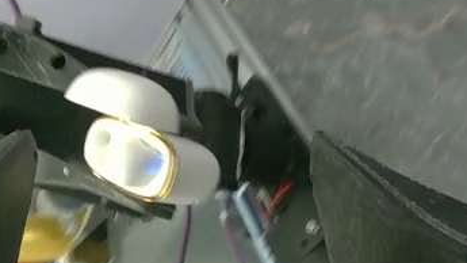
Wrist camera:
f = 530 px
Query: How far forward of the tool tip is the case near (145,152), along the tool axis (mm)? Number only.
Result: 13
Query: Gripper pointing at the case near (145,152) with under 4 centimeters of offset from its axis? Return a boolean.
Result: True
